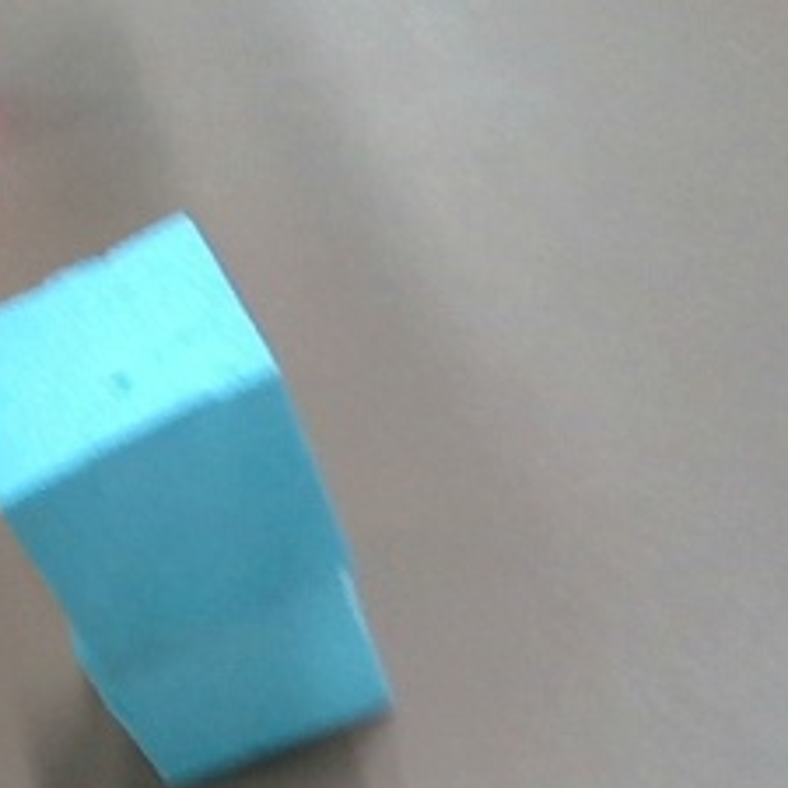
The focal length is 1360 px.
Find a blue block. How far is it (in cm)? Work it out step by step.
Pixel: (260, 684)
Edges: (122, 717), (372, 648)
Size in the image = sqrt((372 - 122)**2 + (717 - 648)**2) = 259 px
Physical size ~ 6.2 cm
Distance from the camera = focal length * physical size / size in the image = 1360 * 6.2 / 259 = 32.6 cm
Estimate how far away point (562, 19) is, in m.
0.505
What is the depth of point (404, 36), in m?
0.528
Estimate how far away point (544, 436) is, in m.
0.383
